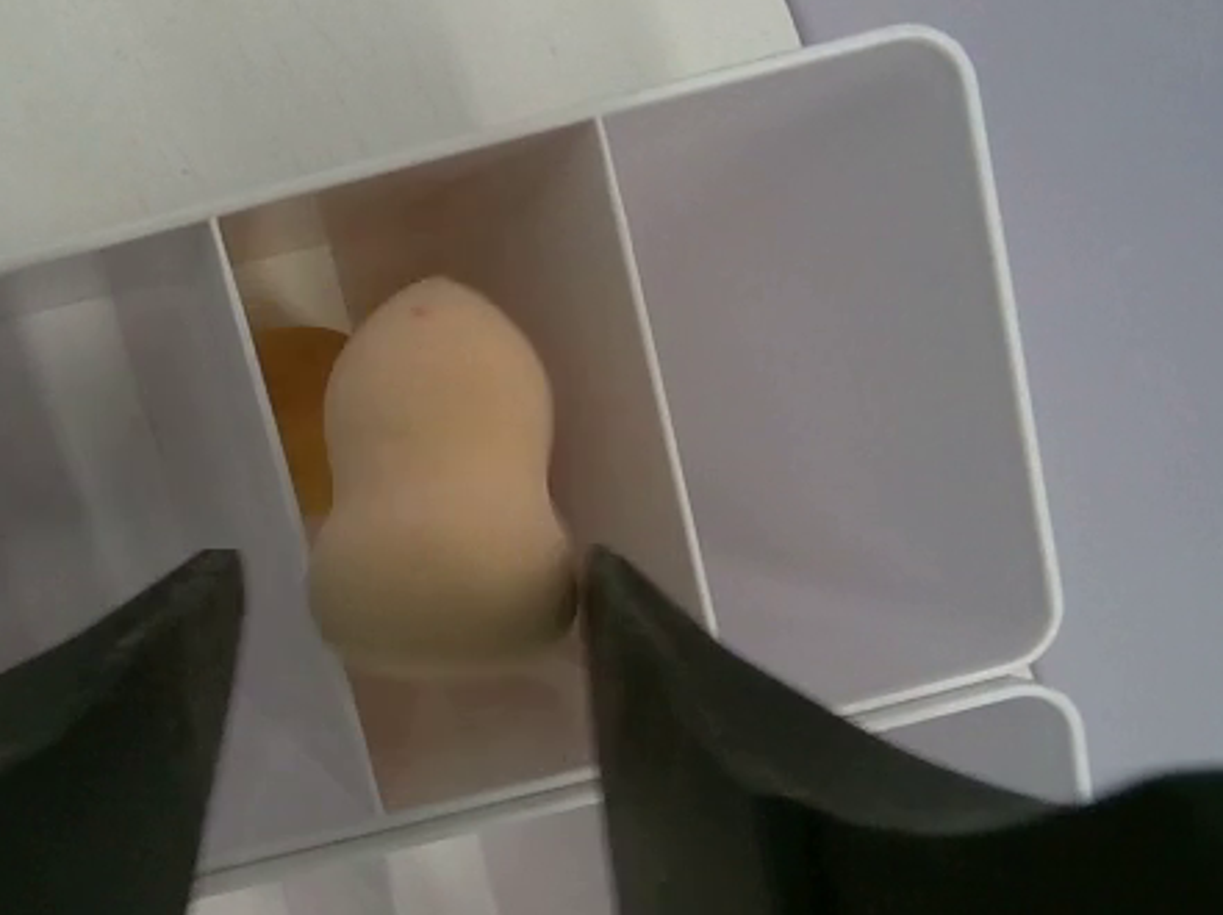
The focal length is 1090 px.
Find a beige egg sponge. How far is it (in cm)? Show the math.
Position in the image: (434, 481)
Endpoints: (331, 471), (547, 471)
Size in the image = 547 − 331 = 216 px
Real size ≈ 3.2 cm
Depth = focal length × real size / size in the image = 1090 × 3.2 / 216 = 16.1 cm
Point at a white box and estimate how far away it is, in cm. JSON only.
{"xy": [872, 81], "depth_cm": 15.6}
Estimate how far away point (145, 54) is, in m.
0.23
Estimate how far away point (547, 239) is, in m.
0.17
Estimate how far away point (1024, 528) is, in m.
0.16
